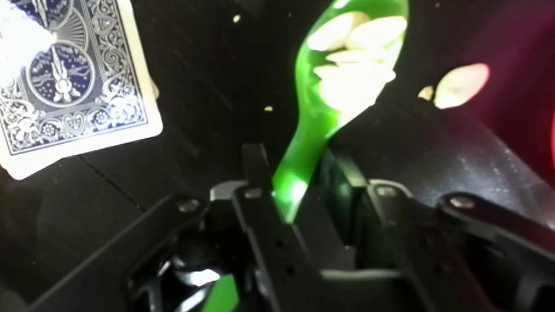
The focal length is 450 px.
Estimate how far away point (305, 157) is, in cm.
15.8
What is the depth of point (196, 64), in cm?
16.7
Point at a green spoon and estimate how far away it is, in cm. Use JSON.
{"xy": [310, 136], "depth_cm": 15.7}
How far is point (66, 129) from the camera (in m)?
0.17
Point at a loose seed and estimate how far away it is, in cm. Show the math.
Location: (461, 85)
Edge pixels: (436, 105), (485, 63)
Apparent span = sqrt((485 - 436)^2 + (105 - 63)^2) = 65 px
Physical span ≈ 2.3 cm
Depth = focal length * physical span / apparent span = 450 * 2.3 / 65 = 15.9 cm
